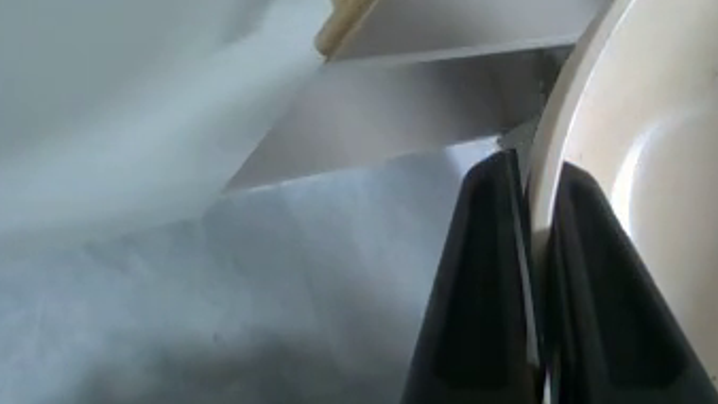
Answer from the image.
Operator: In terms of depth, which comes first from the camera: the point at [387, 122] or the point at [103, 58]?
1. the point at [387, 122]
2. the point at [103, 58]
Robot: 2
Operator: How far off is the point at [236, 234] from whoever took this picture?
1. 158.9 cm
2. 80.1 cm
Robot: 2
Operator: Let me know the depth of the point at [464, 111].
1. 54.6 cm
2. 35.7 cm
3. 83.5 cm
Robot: 3
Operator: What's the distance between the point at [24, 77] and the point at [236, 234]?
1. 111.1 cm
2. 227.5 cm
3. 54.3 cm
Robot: 3
